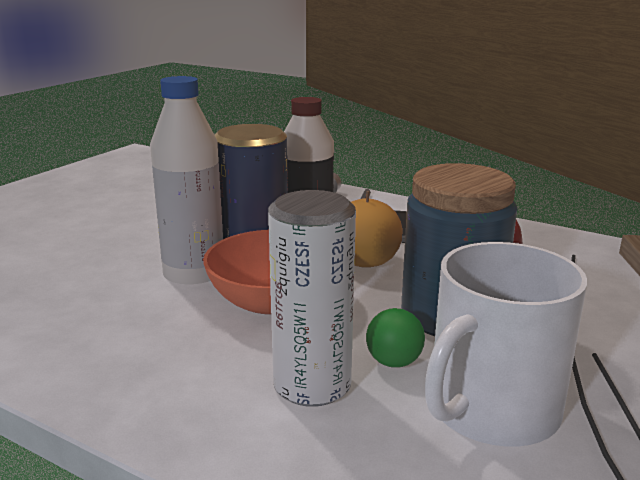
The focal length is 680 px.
Straight-line distance, the can at [312, 295] to the mug at [504, 342]?
The 3D distance between the can at [312, 295] and the mug at [504, 342] comes to 11.4 centimetres.
Guess how far the can at [312, 295] is from the lens.
In this image, the depth of the can at [312, 295] is roughly 40.7 centimetres.
Which object lies further away from the lens, the ball at [395, 337] or the mug at [504, 342]?
Seen from the camera, of the ball at [395, 337] and the mug at [504, 342] the further one is the ball.
